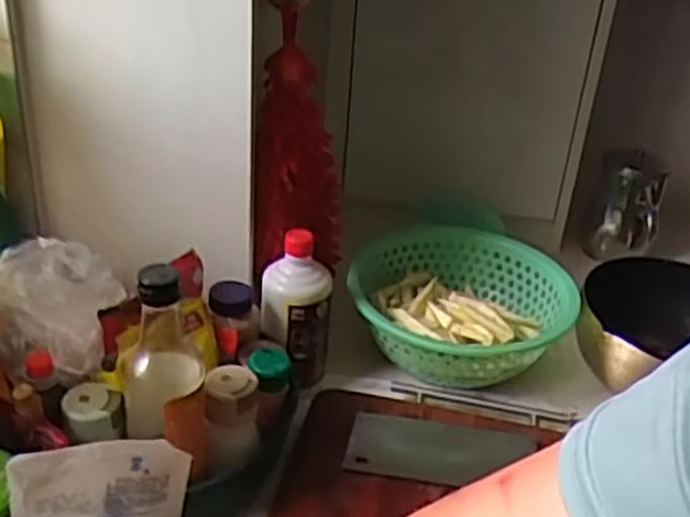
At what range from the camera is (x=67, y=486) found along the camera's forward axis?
1.897ft

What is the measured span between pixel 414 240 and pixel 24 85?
0.51 metres

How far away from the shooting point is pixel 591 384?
0.97 m

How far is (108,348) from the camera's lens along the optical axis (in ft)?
2.29

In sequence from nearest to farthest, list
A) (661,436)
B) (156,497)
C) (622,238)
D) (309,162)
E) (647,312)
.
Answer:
1. (661,436)
2. (156,497)
3. (309,162)
4. (647,312)
5. (622,238)

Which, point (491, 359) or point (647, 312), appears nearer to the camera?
point (491, 359)

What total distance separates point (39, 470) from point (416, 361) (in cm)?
44.0

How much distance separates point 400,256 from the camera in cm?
106.5

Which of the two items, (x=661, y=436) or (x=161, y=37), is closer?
(x=661, y=436)

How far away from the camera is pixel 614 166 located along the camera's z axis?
1209 mm

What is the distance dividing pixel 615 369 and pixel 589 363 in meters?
0.07

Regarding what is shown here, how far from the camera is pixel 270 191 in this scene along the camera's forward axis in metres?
0.85

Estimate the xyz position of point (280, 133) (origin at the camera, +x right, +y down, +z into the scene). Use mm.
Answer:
(-66, -128, 820)

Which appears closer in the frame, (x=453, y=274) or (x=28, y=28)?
(x=28, y=28)

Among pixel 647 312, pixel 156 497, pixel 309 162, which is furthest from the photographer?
pixel 647 312

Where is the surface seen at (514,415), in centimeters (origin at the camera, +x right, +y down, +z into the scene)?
(18.5, 17.2, 86.4)

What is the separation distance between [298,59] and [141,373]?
368 millimetres

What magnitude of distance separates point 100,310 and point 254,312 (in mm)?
194

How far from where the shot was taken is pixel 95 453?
57.4 cm

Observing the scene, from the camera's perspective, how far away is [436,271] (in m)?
1.10

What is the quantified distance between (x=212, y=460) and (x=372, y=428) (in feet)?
0.59

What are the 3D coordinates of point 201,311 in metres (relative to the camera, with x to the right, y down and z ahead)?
(-0.129, 0.048, 0.722)

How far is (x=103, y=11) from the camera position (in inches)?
30.65
